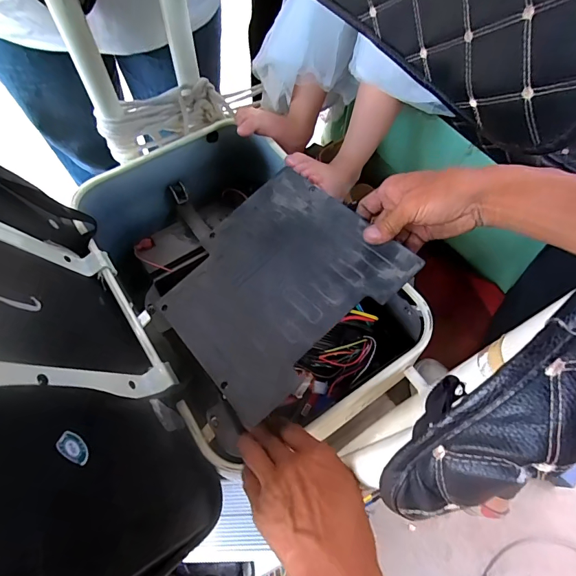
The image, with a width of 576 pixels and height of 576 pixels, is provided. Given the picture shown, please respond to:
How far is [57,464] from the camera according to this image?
255mm

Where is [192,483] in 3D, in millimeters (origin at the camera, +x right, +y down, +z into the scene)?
(-89, 183, 363)

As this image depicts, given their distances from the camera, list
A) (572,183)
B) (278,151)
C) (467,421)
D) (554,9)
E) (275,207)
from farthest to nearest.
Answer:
(278,151) → (275,207) → (572,183) → (554,9) → (467,421)

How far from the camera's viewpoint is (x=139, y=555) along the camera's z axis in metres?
0.263

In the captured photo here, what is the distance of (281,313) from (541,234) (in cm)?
27.0

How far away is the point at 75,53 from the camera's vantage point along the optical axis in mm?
463

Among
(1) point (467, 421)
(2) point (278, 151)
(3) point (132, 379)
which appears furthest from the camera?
(2) point (278, 151)

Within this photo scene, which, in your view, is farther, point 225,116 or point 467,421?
point 225,116

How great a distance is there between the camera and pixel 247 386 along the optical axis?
0.391 meters

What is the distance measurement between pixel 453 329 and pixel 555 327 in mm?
684

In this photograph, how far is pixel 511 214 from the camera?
0.376 metres

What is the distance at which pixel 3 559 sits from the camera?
19.2 cm

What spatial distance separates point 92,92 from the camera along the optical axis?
508mm

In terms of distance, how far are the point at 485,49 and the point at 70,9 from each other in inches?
17.00

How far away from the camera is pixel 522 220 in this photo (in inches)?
14.76

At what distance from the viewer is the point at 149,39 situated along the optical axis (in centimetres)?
53.4

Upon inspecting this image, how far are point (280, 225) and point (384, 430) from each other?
1.088 ft

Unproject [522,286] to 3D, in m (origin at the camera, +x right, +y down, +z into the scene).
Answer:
(0.317, -0.002, 0.521)

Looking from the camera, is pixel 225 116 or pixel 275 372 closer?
pixel 275 372

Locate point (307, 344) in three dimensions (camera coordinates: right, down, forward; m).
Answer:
(0.020, 0.058, 0.393)

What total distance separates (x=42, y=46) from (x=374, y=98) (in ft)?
1.452

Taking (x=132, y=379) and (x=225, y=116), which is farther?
(x=225, y=116)

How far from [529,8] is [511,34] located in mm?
16
